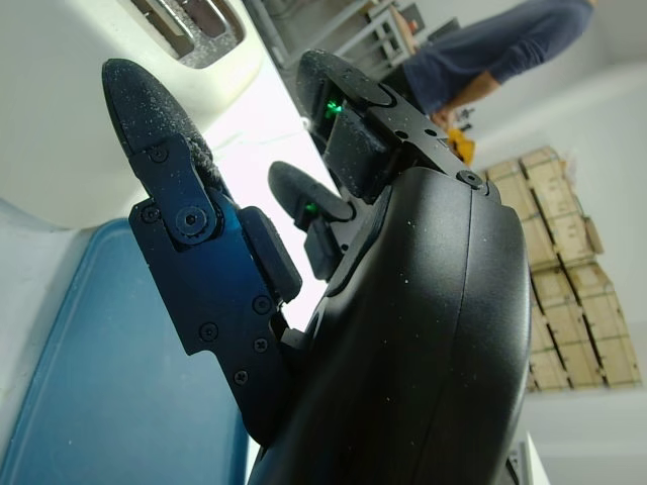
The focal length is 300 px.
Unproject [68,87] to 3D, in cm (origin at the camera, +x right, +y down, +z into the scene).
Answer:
(-10.0, -6.1, 12.2)

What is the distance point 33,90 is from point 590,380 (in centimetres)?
428.1

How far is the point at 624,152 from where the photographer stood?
268.9 centimetres

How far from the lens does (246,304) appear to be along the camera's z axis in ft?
0.238

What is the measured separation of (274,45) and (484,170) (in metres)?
2.464

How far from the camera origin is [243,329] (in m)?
0.072

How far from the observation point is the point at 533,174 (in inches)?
114.31

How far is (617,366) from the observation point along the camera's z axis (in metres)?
2.817

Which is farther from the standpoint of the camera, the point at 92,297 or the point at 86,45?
the point at 92,297

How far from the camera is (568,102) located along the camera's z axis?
2.874 meters

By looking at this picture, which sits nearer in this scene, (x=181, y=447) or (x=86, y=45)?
(x=86, y=45)

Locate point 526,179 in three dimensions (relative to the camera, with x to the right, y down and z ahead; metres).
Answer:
(2.086, -0.565, 2.945)

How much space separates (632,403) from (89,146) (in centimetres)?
446.2

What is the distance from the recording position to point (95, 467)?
7.07 inches

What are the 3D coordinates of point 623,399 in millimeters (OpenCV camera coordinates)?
(3021, 1578, 2816)

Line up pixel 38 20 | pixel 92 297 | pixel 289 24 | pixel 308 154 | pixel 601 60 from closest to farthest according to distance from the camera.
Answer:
pixel 38 20
pixel 92 297
pixel 308 154
pixel 289 24
pixel 601 60

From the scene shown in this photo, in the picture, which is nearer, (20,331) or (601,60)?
(20,331)

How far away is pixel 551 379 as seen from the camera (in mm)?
3082

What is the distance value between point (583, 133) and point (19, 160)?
3.920 metres

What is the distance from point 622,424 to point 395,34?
4447 millimetres

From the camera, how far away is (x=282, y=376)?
0.229 ft

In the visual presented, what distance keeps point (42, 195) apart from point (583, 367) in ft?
13.725

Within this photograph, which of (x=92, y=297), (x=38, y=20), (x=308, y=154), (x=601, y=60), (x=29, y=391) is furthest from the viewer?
(x=601, y=60)
